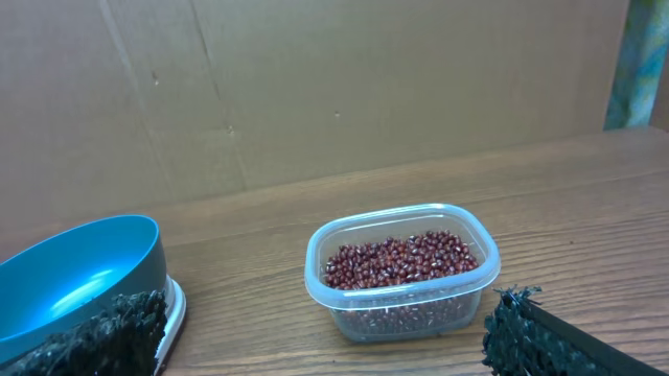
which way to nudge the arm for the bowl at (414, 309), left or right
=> right
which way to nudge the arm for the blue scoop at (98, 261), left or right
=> left
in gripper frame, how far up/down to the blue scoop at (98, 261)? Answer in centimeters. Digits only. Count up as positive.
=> -16.5
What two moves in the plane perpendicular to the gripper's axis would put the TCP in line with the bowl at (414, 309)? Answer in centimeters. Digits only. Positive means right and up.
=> [6.4, -12.5]
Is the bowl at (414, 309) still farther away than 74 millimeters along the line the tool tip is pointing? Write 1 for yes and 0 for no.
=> 1
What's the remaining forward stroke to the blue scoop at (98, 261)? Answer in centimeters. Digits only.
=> 23.9
